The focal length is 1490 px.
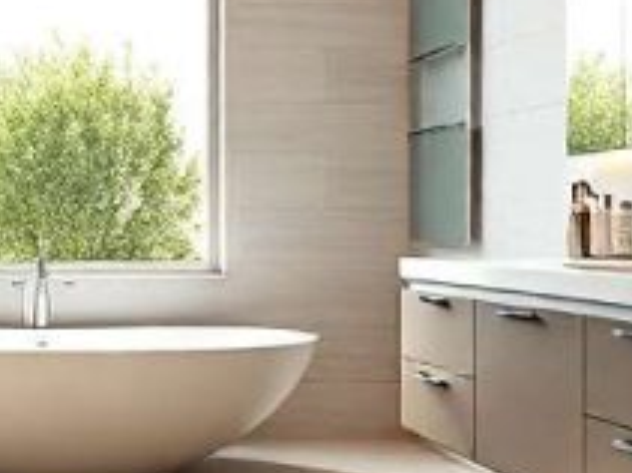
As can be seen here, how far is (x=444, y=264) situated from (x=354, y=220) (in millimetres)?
1918

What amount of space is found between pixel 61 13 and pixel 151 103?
0.52 meters

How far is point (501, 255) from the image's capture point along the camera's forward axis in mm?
5133

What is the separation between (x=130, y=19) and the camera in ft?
19.9

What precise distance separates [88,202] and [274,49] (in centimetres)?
103

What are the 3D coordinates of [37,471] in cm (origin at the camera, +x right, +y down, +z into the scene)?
(-86, 74, 459)

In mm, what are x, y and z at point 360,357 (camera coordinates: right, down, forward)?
(162, 472, 5975)

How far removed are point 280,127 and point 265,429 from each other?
3.88 ft

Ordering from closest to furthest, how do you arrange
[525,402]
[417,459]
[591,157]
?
[525,402]
[591,157]
[417,459]

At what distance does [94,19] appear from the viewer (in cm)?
605

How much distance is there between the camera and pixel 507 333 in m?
3.68

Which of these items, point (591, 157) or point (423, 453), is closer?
point (591, 157)

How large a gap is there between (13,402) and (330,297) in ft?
6.04

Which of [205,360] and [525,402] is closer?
[525,402]

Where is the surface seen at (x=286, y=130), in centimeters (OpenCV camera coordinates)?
(-12, -42, 592)

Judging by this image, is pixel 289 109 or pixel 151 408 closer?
pixel 151 408

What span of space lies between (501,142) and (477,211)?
31 centimetres

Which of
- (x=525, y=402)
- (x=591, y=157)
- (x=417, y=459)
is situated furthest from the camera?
(x=417, y=459)

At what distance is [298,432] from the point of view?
5.92 metres

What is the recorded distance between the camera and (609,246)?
4.07 m

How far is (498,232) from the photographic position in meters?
5.18

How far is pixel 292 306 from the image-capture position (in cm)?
592

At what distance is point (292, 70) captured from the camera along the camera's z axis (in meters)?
5.93
